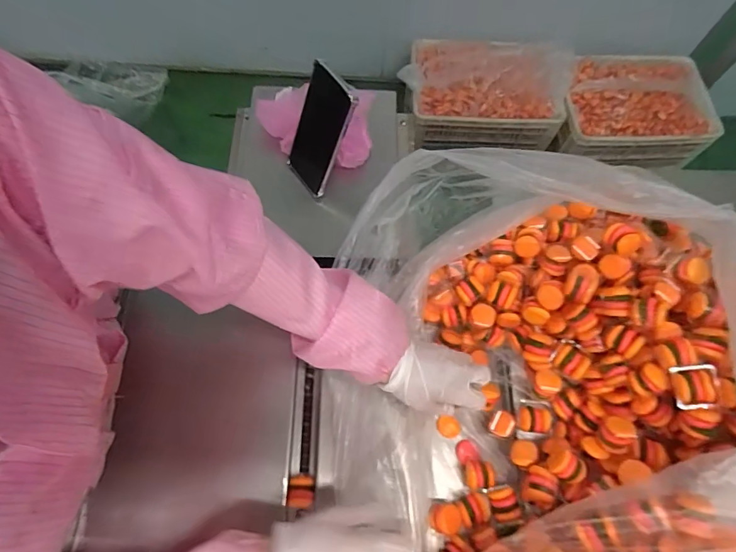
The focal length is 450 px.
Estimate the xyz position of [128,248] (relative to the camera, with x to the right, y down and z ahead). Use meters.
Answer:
(-0.152, -0.018, 0.282)

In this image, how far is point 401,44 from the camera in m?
1.434

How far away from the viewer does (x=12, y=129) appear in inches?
8.78

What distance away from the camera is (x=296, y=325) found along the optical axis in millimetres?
426

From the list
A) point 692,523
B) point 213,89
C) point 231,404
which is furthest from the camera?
point 213,89

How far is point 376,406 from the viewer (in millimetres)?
534

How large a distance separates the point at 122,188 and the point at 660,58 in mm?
1762

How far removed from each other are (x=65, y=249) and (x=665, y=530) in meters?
0.506

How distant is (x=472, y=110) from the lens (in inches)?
55.55

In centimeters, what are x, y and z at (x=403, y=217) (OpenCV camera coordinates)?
(4.8, -7.9, 60.2)

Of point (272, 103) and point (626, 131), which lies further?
point (626, 131)

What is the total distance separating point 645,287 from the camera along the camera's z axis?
507 mm

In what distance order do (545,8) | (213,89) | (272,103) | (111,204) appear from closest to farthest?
1. (111,204)
2. (272,103)
3. (545,8)
4. (213,89)

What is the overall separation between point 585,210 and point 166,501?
620mm

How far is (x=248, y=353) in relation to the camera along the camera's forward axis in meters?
0.578

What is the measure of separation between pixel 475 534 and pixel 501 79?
1288 millimetres

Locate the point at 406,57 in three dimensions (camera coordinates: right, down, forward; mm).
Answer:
(129, -742, 1512)

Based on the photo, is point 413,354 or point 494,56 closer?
point 413,354

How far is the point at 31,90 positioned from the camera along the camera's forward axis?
23.8 cm

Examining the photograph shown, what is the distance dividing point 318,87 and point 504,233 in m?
0.284

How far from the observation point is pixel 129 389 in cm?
55.4

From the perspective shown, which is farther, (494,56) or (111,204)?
(494,56)

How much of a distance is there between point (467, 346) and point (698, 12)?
1.237 m
